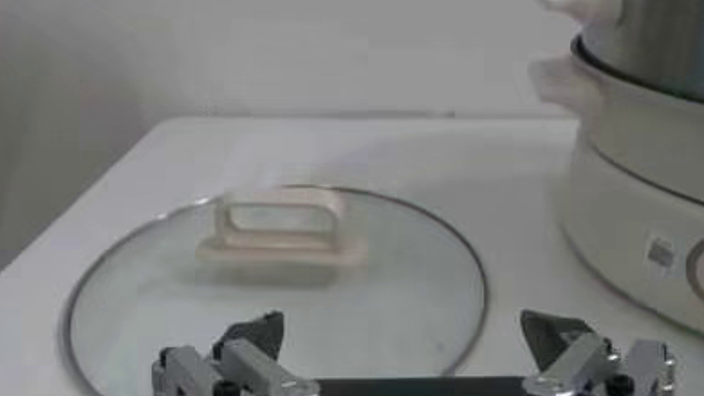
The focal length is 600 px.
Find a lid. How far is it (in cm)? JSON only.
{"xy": [338, 257], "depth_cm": 39.4}
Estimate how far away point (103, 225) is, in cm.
49.6
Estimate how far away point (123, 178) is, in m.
0.582
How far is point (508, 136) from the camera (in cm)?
67.3
